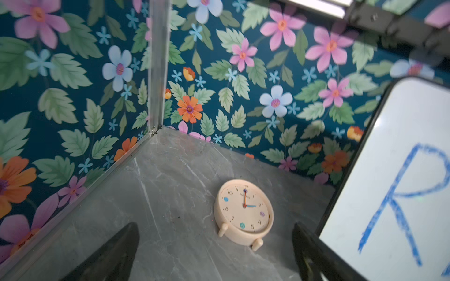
Test item: indicate whether the small cream clock is located left or right of the gripper.
Right.
How far must the end effector move forward until its tips are level with the small cream clock in cm?
17.6 centimeters.
